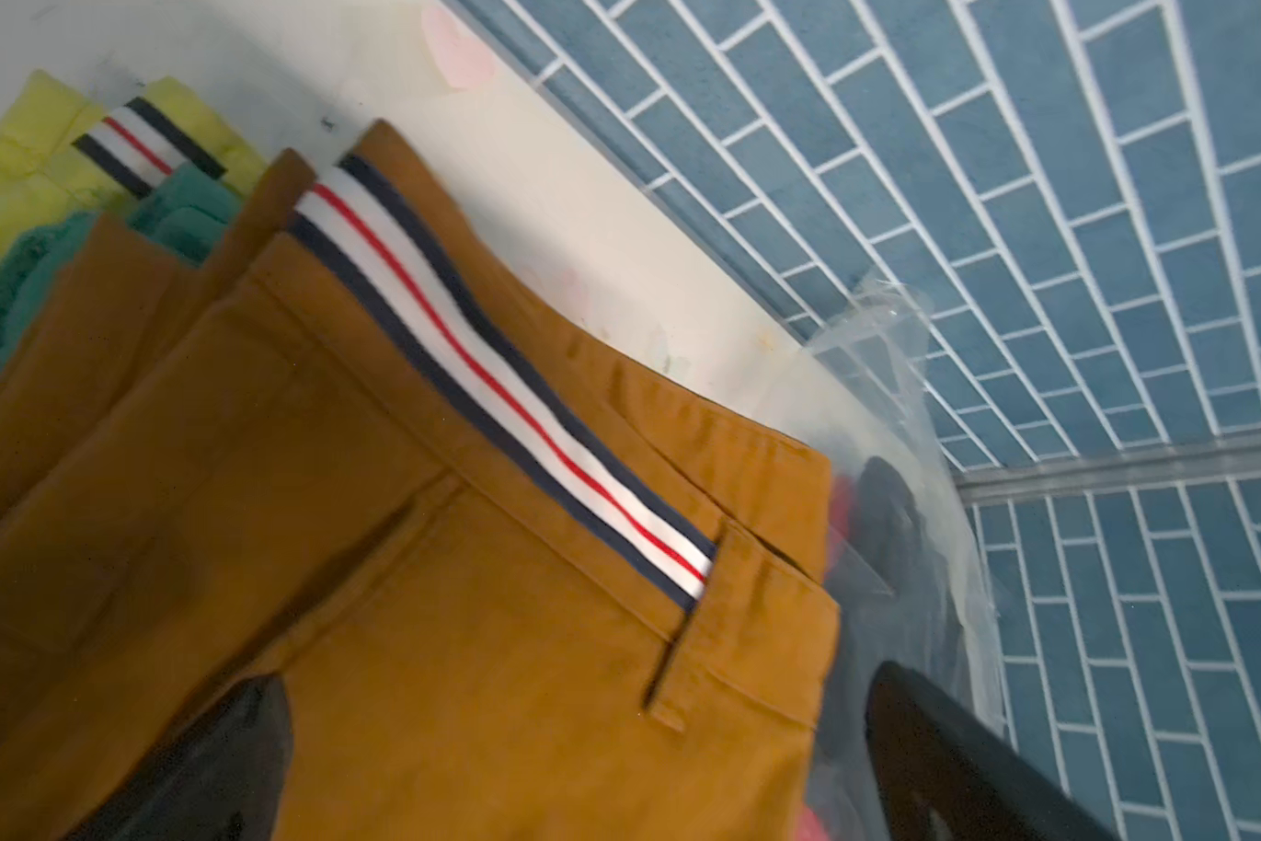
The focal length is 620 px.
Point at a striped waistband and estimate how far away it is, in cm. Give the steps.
Pixel: (507, 370)
Edge pixels: (318, 182), (696, 600)
Size in pixels = sqrt((696 - 318)^2 + (600 - 182)^2) = 564 px
Physical size: about 14.4 cm
Distance = focal length * physical size / size in pixels = 620 * 14.4 / 564 = 15.8 cm
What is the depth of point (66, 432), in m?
0.125
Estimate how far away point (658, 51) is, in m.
0.407
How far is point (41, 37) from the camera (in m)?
0.224
